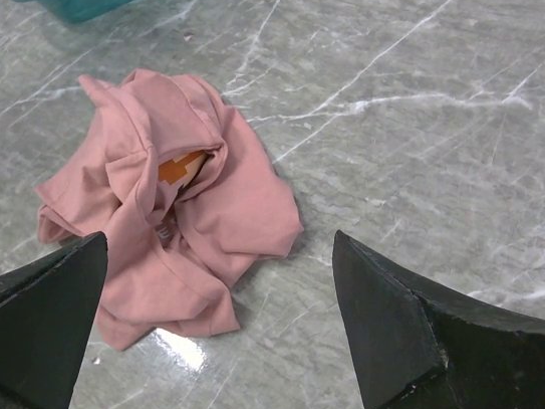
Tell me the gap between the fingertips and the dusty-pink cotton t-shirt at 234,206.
about 0.20 meters
